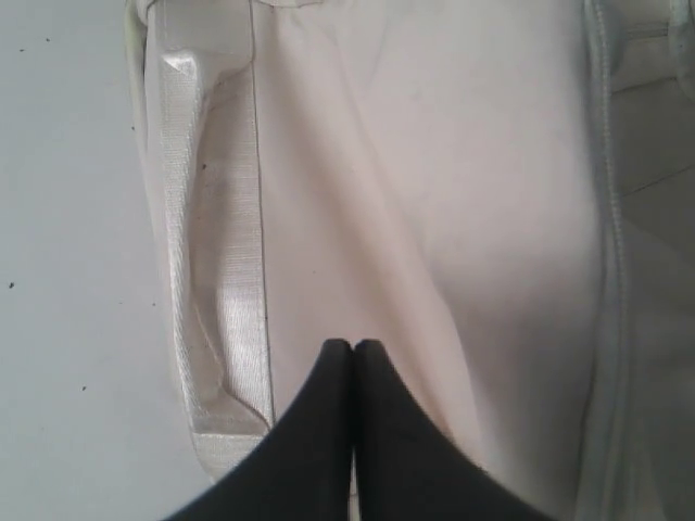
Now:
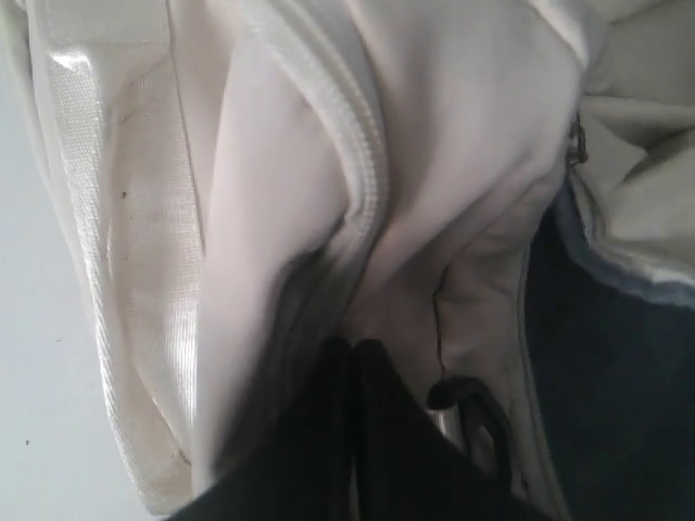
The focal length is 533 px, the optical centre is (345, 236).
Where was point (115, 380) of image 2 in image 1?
[182, 311]
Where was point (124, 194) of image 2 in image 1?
[204, 166]
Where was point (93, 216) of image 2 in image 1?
[181, 178]
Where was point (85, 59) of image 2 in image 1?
[190, 59]
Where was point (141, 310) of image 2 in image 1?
[205, 261]
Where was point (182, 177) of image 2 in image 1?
[250, 158]
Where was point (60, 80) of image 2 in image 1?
[167, 76]
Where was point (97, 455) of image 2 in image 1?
[143, 394]
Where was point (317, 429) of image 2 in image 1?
on the gripper
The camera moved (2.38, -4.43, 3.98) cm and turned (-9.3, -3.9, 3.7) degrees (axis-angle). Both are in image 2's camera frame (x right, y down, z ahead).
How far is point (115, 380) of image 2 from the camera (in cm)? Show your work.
Match in image 1: (182, 311)
Lens distortion: small
With the camera's turn undone = (182, 311) rotated by (9.3, 3.9, -3.7) degrees = (225, 232)
Shift in y = 232 − 380 = -148 px
Pixels from centre = 232 − 236 = -4 px
Depth = (focal length × move down − pixels from centre × move ahead) ÷ shift = (533 × (-4.43) − (-4) × 3.98) ÷ (-148) = (-2361.19 − (-15.92)) ÷ (-148) = -2345.27 ÷ (-148) = 15.8 cm
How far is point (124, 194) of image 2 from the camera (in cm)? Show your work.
Match in image 1: (204, 166)
Lens distortion: small
With the camera's turn undone = (204, 166) rotated by (9.3, 3.9, -3.7) degrees = (231, 86)
Shift in y = 86 − 194 = -108 px
Pixels from centre = 86 − 236 = -150 px
Depth = (focal length × move down − pixels from centre × move ahead) ÷ shift = (533 × (-4.43) − (-150) × 3.98) ÷ (-108) = (-2361.19 − (-597)) ÷ (-108) = -1764.19 ÷ (-108) = 16.3 cm
